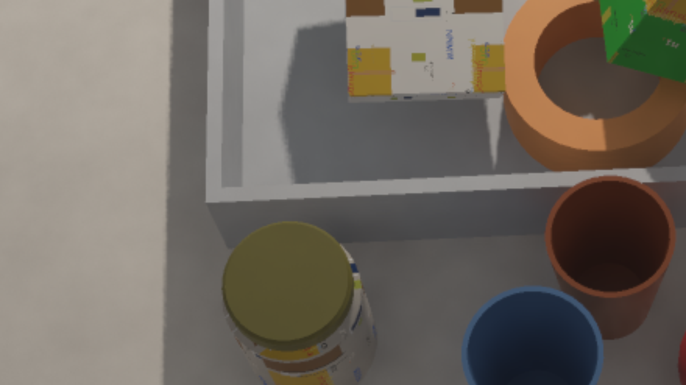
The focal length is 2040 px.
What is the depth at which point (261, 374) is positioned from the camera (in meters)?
1.151

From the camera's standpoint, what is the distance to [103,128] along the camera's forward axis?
126.1cm

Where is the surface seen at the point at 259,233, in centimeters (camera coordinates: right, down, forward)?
(-4.5, 2.2, 110.2)

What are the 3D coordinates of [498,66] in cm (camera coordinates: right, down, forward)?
(8.8, -7.2, 116.1)

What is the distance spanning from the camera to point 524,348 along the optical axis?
1.139 meters

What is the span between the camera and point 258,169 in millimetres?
1236

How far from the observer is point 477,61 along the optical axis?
3.809 feet

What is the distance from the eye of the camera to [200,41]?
50.21 inches

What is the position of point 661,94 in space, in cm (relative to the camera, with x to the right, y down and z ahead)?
(18.4, -5.7, 117.2)

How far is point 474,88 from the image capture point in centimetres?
116.0

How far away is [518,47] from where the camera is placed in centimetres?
119.3

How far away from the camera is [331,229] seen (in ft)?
3.919
